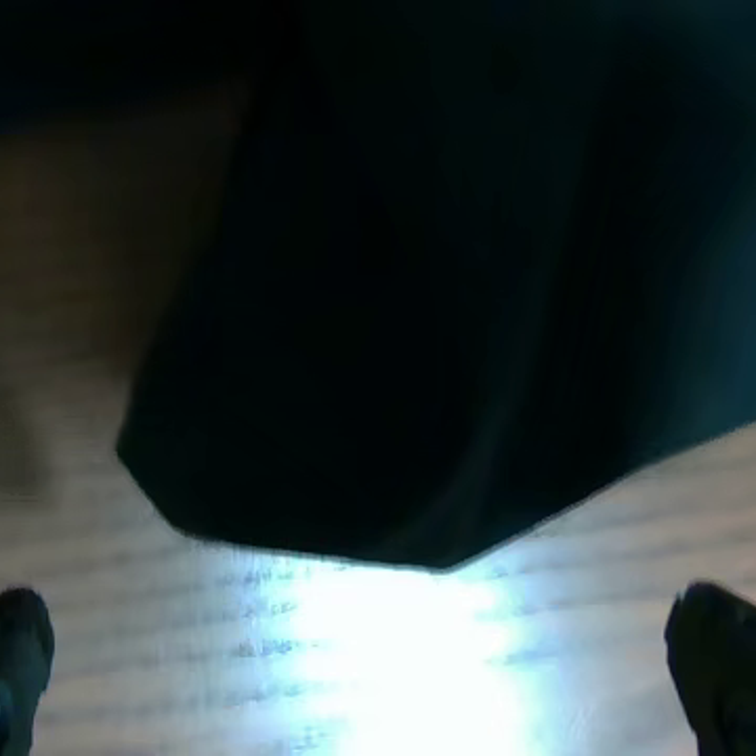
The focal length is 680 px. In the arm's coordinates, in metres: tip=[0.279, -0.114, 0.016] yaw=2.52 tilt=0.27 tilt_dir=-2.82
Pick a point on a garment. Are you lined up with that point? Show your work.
Garment: at (612, 221)
Spot straight below the gripper: (333, 537)
Offset right in the image ≈ 0.047 m
Offset up in the image ≈ 0.055 m
Image right, in the arm's axes = (cos(yaw), sin(yaw)) = (cos(2.52), sin(2.52)) = (-0.813, 0.582)
Image up, in the arm's axes = (-sin(yaw), cos(yaw)) = (-0.582, -0.813)
Move = offset right × image right + offset up × image up = 0.047 × (-0.813, 0.582) + 0.055 × (-0.582, -0.813) = (-0.070, -0.017) m
New position = tip + move = (0.279, -0.114) + (-0.070, -0.017) = (0.209, -0.131) m
Length of the move = √((-0.070)² + (-0.017)²) = 0.072 m
Lined up (within 0.02 m)? 0.072 ≥ 0.02, so no
